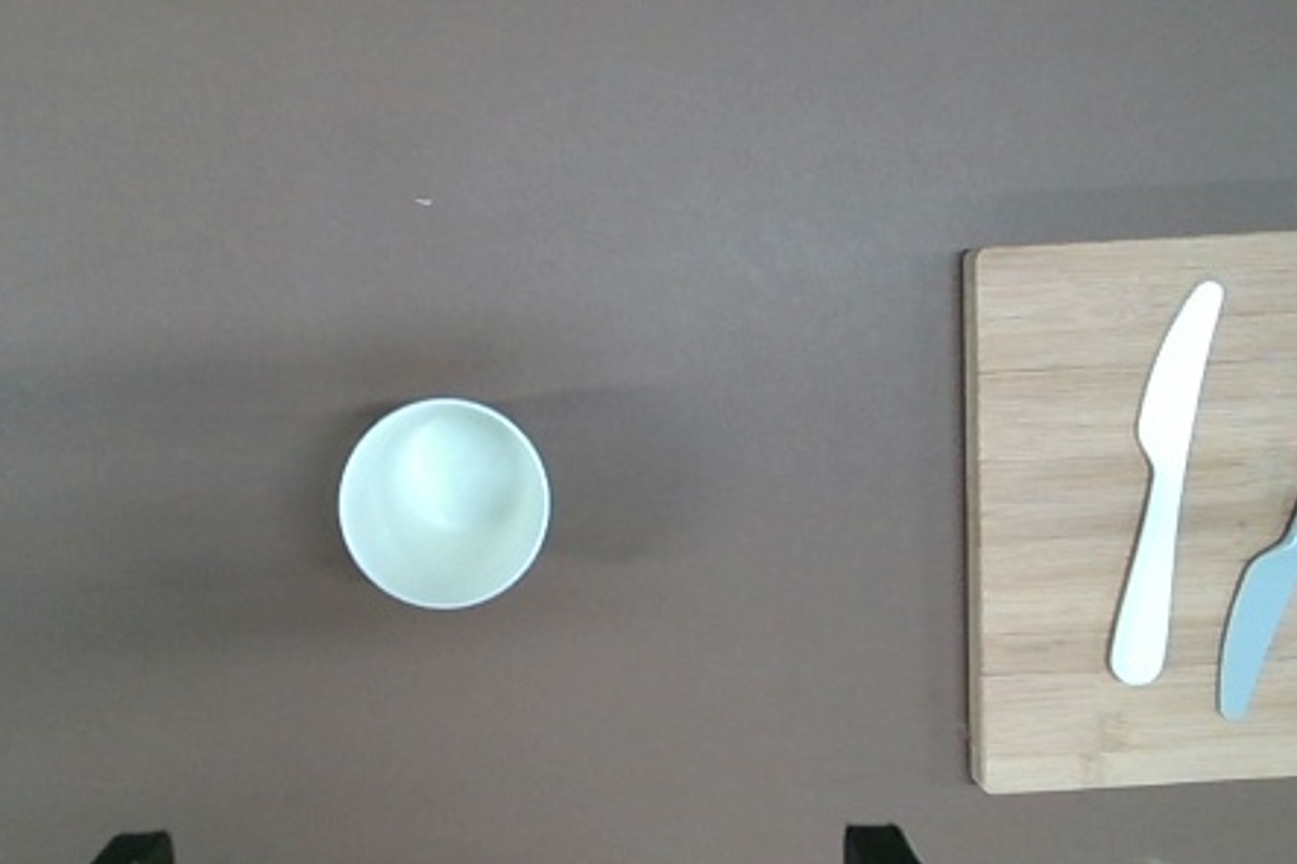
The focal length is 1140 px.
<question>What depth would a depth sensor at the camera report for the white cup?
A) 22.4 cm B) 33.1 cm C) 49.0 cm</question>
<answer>C)</answer>
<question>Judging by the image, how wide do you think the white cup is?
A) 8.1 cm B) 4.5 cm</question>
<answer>A)</answer>
